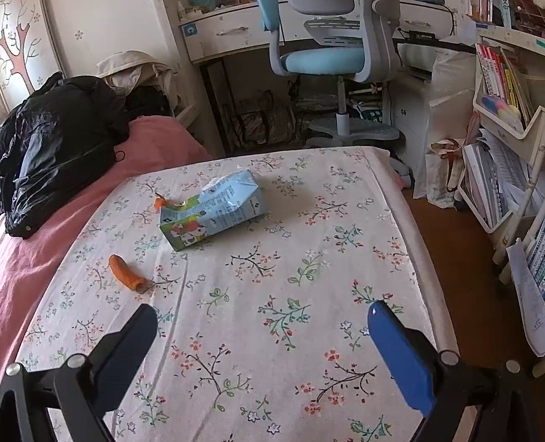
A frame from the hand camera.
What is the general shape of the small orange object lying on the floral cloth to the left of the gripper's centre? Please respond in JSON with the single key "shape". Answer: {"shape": "elongated"}
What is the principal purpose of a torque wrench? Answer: Tightening fasteners to a specified torque.
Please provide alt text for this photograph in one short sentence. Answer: A robotic gripper faces a floral-covered surface holding a carton and a small orange object, with a desk and chair behind.
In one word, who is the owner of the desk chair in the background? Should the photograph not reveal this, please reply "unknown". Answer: Unknown
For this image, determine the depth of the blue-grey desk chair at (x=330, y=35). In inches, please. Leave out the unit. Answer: 23.9
